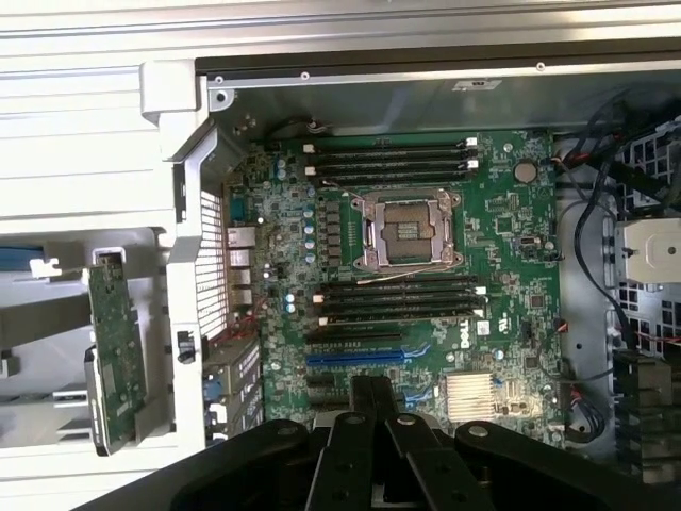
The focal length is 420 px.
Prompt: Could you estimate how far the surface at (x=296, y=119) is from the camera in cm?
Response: 33.3 cm.

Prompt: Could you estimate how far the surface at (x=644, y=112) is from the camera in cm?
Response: 34.4 cm.

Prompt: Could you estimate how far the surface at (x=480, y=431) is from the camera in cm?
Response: 10.7 cm.

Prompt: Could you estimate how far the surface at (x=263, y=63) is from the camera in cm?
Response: 24.1 cm.

